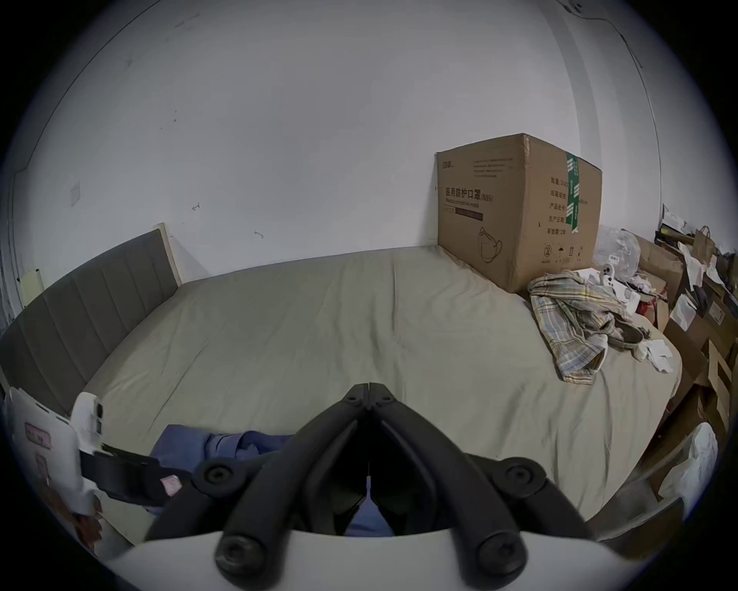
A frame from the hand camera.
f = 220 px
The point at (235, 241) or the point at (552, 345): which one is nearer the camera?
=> point at (552, 345)
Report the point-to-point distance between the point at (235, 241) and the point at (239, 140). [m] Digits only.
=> 0.517
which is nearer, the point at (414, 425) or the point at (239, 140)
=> point at (414, 425)
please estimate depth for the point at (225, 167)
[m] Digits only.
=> 0.786
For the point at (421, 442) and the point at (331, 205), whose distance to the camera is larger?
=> point at (331, 205)
